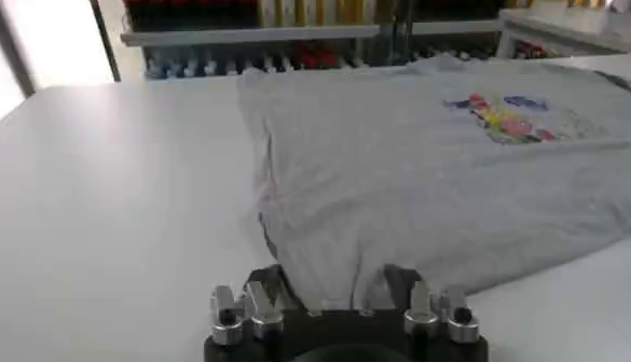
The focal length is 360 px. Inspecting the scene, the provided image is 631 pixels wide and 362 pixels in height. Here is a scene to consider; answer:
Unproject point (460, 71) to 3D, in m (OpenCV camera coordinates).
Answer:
(0.246, -0.186, 0.611)

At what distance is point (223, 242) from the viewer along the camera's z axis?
255 millimetres

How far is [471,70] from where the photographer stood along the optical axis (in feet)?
2.021

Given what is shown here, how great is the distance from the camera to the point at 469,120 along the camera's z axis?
0.444 m

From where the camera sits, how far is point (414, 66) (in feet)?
2.021

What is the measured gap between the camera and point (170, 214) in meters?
0.280

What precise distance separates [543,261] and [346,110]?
0.956 ft

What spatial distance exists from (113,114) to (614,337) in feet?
1.707

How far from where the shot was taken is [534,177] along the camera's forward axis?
1.097 ft

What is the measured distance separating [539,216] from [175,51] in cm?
147.7

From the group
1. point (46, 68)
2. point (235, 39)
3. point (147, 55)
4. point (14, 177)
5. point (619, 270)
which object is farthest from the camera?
point (46, 68)

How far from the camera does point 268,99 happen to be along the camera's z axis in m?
0.492

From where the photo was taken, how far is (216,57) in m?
1.444

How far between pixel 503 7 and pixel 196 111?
1.430 metres

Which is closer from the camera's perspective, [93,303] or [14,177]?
[93,303]

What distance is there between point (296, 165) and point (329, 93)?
0.206 m

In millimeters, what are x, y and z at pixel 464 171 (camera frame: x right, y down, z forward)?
(141, -9, 339)

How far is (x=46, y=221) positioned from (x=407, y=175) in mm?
302

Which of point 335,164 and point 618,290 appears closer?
point 618,290

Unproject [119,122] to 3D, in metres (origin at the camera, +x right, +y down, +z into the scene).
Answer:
(-0.237, -0.071, 0.427)

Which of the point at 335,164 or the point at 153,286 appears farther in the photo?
the point at 335,164

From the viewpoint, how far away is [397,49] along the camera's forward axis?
4.206 ft

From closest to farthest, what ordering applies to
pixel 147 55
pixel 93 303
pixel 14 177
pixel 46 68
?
pixel 93 303
pixel 14 177
pixel 147 55
pixel 46 68
